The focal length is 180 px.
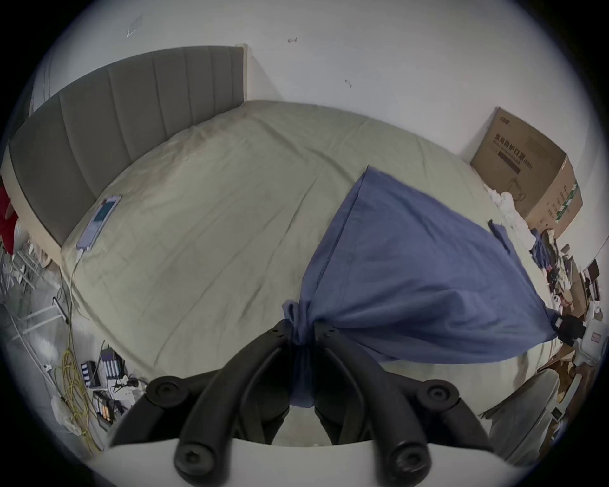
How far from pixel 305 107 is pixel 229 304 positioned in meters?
0.96

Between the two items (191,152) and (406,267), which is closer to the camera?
(406,267)

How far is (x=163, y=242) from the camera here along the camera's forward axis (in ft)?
0.68

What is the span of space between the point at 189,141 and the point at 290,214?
44.2cm

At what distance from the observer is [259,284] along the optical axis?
191 mm

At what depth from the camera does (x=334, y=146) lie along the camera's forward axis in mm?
434

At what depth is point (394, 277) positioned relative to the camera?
0.20 meters

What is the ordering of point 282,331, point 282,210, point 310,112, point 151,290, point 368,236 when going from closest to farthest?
point 282,331 → point 151,290 → point 368,236 → point 282,210 → point 310,112

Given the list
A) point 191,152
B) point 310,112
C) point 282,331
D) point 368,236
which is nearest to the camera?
point 282,331

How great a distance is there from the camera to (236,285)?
187 millimetres

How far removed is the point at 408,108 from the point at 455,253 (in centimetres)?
96.6

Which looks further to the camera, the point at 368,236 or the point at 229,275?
the point at 368,236

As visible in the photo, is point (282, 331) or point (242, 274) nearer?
point (282, 331)

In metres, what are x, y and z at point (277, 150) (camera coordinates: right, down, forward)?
(-0.065, -0.221, 0.385)

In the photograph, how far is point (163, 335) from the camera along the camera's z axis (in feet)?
0.45

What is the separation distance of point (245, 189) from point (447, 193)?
1.693ft

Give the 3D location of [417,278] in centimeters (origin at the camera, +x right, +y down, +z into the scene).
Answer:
(14.8, 4.5, 20.5)

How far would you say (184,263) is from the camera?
0.635 ft

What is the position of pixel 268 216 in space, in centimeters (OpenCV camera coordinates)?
(-5.2, -4.0, 25.4)

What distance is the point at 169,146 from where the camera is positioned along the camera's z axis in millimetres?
394

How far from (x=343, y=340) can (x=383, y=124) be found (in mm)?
1021

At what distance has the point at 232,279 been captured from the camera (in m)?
0.19

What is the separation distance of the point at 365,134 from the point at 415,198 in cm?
39.0
